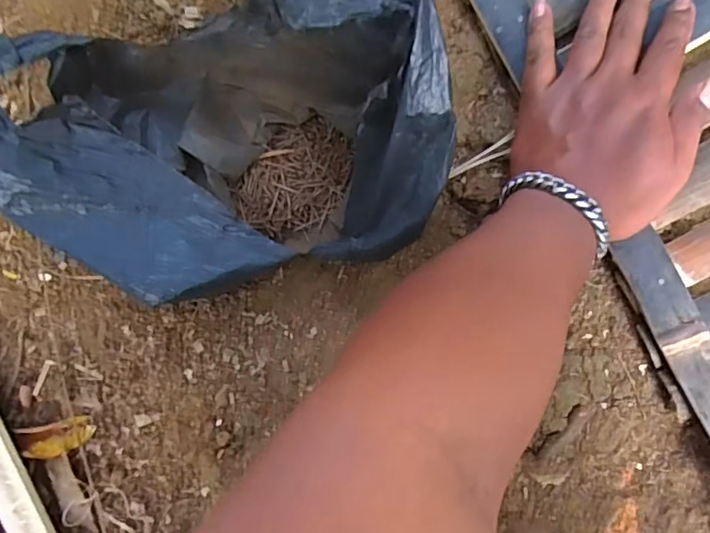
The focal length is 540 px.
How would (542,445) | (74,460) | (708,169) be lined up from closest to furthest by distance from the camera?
(708,169) → (542,445) → (74,460)

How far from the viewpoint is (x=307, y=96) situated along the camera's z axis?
37.8cm

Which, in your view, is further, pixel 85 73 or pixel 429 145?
pixel 85 73

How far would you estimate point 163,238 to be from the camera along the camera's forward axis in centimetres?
37.6

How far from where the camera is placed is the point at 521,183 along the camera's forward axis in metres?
0.338

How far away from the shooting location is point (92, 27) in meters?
0.436

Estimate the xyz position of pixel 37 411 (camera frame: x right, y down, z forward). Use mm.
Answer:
(-268, 123, 468)

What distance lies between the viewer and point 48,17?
440 millimetres

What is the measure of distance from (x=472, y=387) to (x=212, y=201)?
0.256 metres

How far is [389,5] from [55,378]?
39.7 centimetres

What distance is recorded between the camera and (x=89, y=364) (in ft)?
1.490

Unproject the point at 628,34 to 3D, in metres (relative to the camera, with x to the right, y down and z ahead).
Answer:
(0.174, -0.146, 0.338)

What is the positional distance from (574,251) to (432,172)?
8.9 cm

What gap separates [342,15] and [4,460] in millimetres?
442

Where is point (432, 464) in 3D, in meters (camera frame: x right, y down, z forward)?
(0.023, 0.058, 0.154)

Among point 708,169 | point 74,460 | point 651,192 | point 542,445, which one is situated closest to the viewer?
point 651,192

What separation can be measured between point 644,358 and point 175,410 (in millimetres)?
364

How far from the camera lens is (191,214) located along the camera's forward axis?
37.9cm

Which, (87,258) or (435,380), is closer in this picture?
(435,380)

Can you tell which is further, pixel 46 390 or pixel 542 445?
pixel 46 390

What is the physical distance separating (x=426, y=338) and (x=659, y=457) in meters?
0.313

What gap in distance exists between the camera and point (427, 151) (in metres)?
0.293

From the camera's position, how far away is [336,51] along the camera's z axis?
35.3 cm
